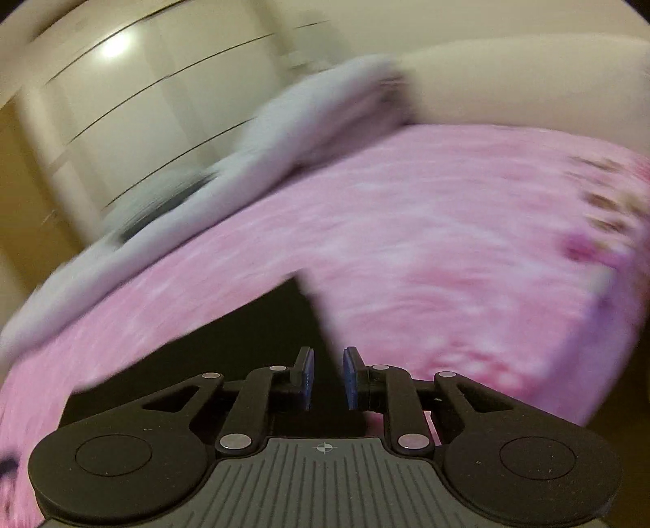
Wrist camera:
Is the spot at (x=375, y=83) farther from the camera than the spot at (x=217, y=269), or is it the other way around? I think the spot at (x=375, y=83).
440 mm — is the spot at (x=146, y=323) closer than that to the camera? Write 1 for yes and 0 for no. 0
Calculate the distance from the spot at (x=217, y=269) to the spot at (x=375, y=83). Roughly 823 mm.
how far is the spot at (x=146, y=323) from the spot at (x=137, y=174) in real life 1915 mm
